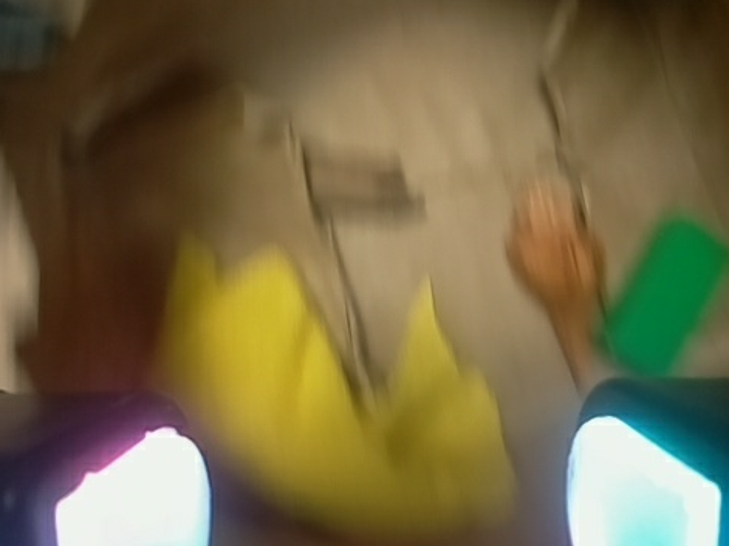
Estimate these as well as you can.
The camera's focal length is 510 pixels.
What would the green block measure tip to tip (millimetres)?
About 63 mm
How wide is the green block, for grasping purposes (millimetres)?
About 32 mm
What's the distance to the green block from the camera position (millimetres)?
About 194 mm
